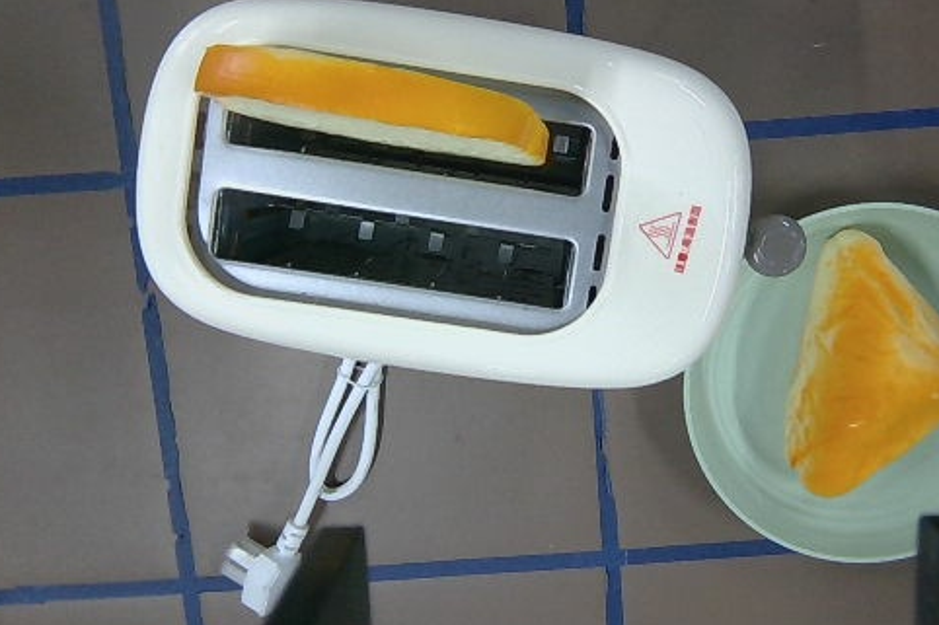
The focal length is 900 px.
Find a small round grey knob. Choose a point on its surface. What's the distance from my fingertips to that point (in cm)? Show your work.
Where the fingertips would meet: at (637, 544), depth ≈ 16.0 cm
Small round grey knob: at (776, 246), depth ≈ 34.7 cm
Ahead = object depth - fingertip depth = 34.7 - 16.0 = 18.7 cm
Right of the fingertips ≈ 6.6 cm
Down from the fingertips ≈ -4.5 cm
Straight-line distance = sqrt(ahead^2 + right^2 + down^2) = sqrt(18.7^2 + 6.6^2 + (-4.5)^2) = 20.3 cm
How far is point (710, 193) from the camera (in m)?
0.321
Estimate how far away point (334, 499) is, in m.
0.509
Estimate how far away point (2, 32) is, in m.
0.475
